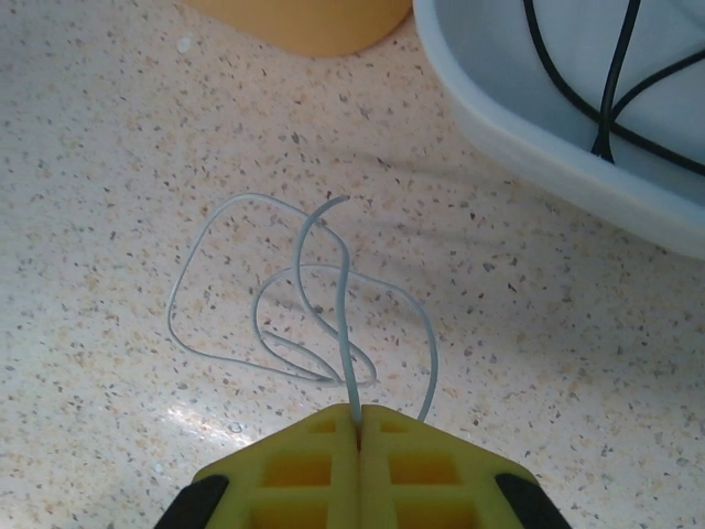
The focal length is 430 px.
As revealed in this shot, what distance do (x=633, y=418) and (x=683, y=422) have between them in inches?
0.65

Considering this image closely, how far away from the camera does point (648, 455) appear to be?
0.514ft

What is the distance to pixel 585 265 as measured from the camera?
0.538 feet

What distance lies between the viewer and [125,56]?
0.665 ft

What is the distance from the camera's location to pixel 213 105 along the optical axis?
0.194m

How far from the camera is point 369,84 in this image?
18.2 cm

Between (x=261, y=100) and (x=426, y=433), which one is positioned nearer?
(x=426, y=433)

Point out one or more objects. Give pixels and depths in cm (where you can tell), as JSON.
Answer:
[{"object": "white tray", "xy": [518, 132], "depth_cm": 10.8}, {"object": "black cable", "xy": [613, 78]}, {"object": "counter", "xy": [131, 165], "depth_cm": 19.9}, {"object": "pale cable", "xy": [351, 352]}]

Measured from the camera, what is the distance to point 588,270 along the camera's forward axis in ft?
0.537

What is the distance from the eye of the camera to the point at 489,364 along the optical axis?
0.551 feet

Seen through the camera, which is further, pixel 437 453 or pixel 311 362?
pixel 311 362

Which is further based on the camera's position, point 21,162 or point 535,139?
point 21,162

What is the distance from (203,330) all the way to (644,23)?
8.47 inches

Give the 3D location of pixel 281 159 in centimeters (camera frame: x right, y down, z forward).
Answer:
(-3.1, -4.7, 18.7)

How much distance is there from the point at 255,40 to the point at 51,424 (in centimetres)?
20.0

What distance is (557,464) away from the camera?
0.530 ft

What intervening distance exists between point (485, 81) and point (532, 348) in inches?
4.20

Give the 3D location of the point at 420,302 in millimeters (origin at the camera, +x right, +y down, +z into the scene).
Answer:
(27, 14, 174)
